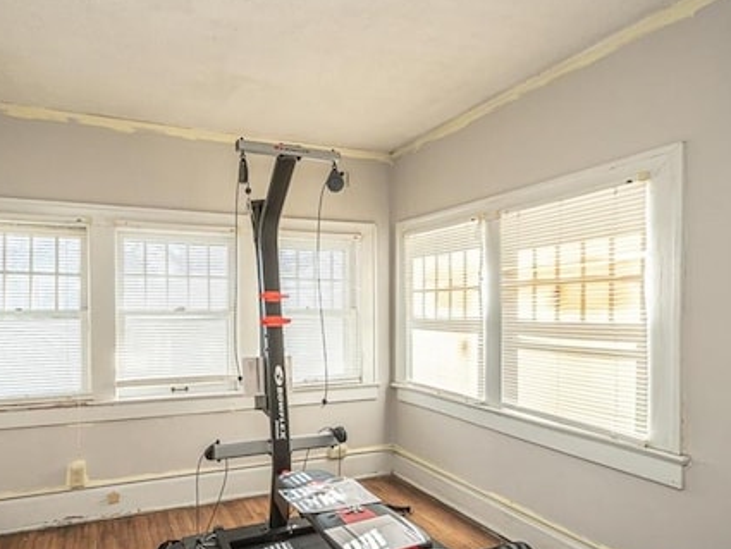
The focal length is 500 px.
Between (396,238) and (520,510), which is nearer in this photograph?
(520,510)

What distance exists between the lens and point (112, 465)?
9.92ft

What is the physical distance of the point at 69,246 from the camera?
118 inches

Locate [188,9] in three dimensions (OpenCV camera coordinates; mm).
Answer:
(-728, -1075, 2040)

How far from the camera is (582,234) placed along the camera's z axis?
2622mm

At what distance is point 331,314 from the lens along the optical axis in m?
3.88

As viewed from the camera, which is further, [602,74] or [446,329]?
[446,329]

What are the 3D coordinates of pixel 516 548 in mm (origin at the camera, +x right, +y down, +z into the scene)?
(488, 899, 1680)

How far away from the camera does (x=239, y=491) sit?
3404 millimetres

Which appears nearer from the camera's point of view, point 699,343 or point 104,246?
point 699,343

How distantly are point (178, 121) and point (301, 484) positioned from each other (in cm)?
238

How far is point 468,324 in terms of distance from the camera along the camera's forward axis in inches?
131

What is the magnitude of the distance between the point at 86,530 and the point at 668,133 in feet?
12.0

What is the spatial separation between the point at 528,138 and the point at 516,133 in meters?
0.10

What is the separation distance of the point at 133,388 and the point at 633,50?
3.29 metres

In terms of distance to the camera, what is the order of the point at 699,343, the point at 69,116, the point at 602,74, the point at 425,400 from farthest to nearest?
the point at 425,400 → the point at 69,116 → the point at 602,74 → the point at 699,343

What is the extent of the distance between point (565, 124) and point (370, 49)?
1.05 m

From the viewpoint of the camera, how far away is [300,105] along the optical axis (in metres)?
3.08

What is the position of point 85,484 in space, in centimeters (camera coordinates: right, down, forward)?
(-176, 132, 292)

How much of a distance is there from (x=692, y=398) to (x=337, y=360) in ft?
7.54

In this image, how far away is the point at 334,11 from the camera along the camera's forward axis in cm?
213

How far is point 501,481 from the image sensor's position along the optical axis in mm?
2989

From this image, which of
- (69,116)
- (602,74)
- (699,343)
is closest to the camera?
(699,343)
